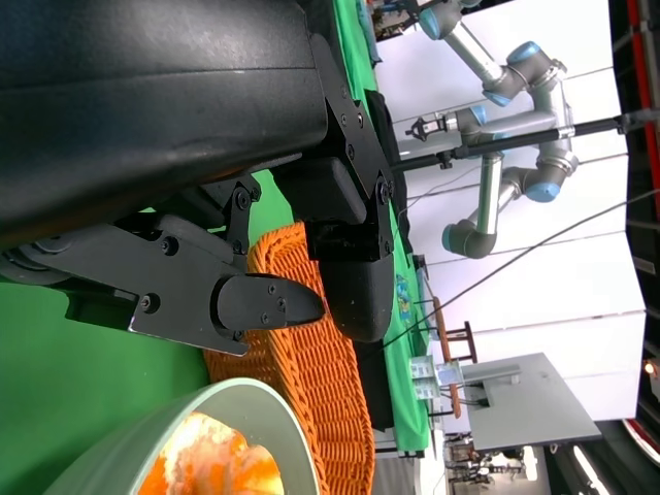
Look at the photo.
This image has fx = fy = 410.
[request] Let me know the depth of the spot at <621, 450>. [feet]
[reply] ~16.0 ft
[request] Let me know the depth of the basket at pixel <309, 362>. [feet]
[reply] ~1.5 ft
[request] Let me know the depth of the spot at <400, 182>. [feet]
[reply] ~4.5 ft
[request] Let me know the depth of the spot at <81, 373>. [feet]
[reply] ~0.7 ft
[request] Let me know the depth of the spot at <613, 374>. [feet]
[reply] ~6.8 ft
